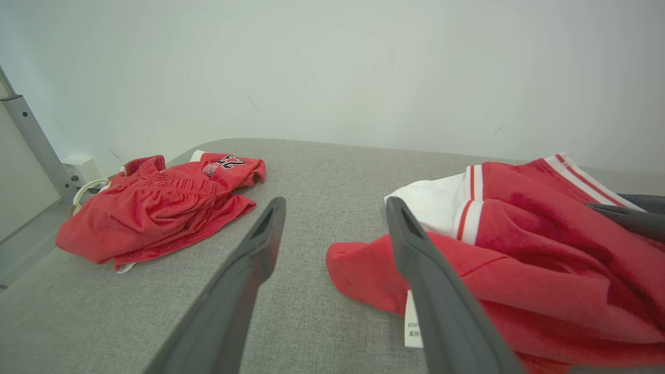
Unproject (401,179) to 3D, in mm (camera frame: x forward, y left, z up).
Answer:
(329, -91, -1)

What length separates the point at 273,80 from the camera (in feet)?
1.806

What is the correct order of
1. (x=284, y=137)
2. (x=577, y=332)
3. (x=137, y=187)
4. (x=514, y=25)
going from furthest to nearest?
(x=284, y=137) → (x=514, y=25) → (x=137, y=187) → (x=577, y=332)

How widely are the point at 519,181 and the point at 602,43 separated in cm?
45.6

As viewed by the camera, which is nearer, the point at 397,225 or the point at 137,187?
the point at 397,225

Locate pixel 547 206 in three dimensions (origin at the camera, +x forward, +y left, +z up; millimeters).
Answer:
(190, -166, -22)

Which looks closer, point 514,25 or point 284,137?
point 514,25

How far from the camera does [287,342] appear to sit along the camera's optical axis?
0.164m

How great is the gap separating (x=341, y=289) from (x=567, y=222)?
0.169 metres

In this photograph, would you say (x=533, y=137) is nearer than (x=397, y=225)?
No

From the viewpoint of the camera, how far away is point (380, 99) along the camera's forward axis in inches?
21.07

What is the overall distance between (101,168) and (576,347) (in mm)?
1064

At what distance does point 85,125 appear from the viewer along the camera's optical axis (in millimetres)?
689

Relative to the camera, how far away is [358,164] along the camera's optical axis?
0.369 m

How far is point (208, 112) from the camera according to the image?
614 mm

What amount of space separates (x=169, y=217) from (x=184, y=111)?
51.5cm

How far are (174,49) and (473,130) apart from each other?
67.1 cm

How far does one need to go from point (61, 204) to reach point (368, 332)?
0.982m

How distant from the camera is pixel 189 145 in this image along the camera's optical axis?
67.2 cm

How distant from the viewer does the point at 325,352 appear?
15.9 centimetres

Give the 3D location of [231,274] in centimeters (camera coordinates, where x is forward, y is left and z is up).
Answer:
(6.8, 2.7, -2.6)

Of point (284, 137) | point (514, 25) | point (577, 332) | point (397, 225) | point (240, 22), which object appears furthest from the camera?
point (284, 137)

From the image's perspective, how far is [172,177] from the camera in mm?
269
